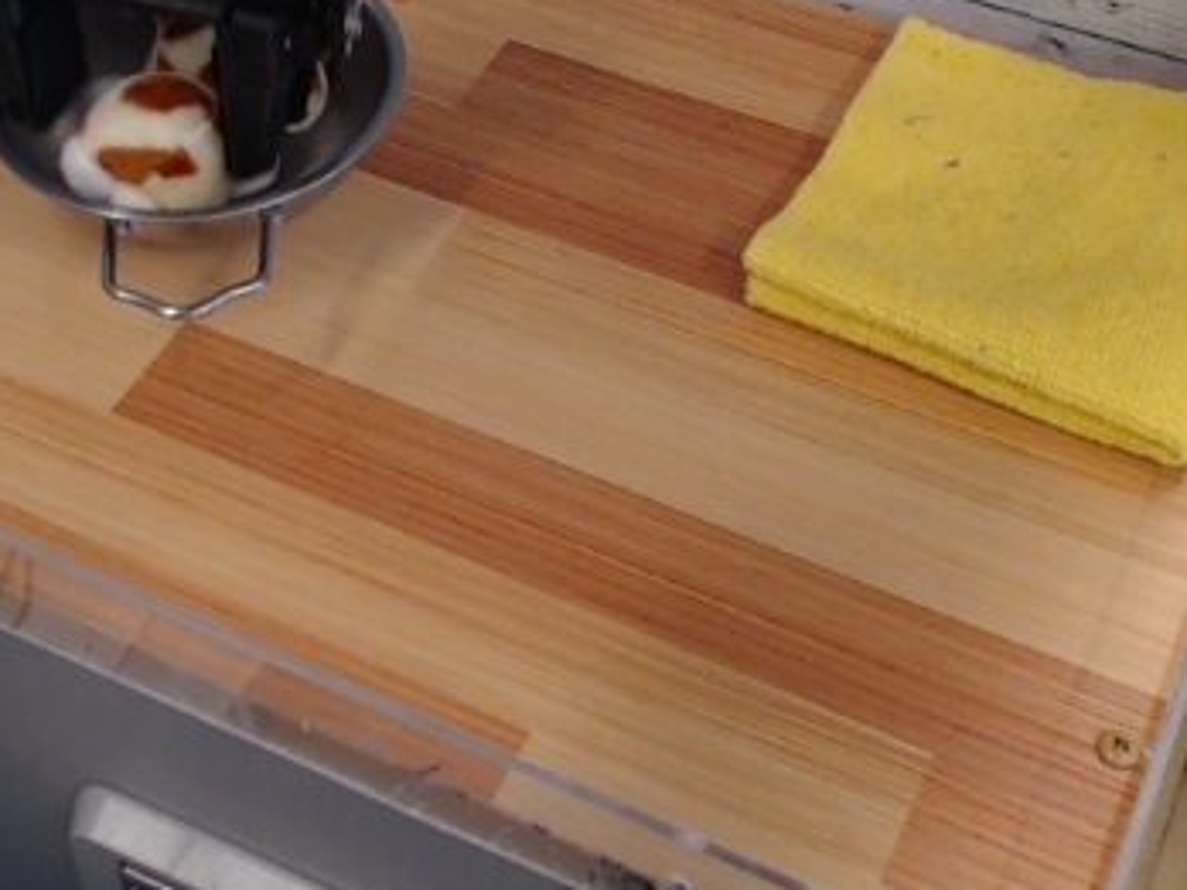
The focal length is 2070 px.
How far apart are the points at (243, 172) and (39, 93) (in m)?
0.053
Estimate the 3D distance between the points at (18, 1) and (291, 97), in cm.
6.4
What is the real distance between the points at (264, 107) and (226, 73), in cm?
1.1
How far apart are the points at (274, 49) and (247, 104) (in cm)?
1.8
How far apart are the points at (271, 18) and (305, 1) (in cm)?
1.2
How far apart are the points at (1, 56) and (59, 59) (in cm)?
2.3
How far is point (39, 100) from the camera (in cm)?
48.0
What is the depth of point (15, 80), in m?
0.469
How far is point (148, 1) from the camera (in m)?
0.452
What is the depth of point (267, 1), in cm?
43.8
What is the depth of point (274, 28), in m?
0.436
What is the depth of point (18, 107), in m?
0.476
